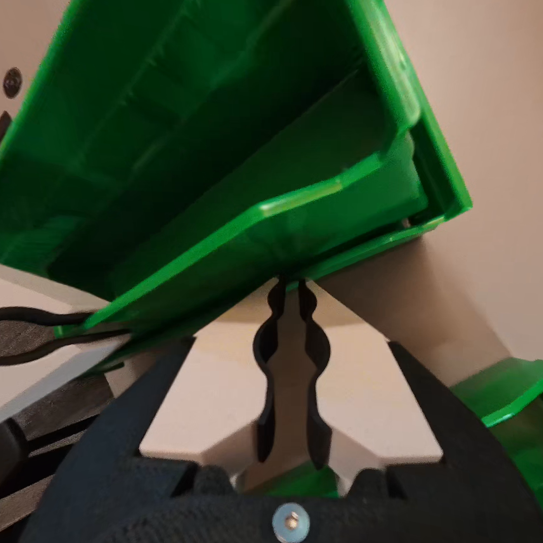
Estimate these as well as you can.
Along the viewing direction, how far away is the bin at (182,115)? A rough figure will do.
7 inches.
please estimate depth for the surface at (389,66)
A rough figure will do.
3 inches.
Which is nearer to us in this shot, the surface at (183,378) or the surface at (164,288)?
The surface at (183,378).
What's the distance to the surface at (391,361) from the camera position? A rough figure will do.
3 inches.
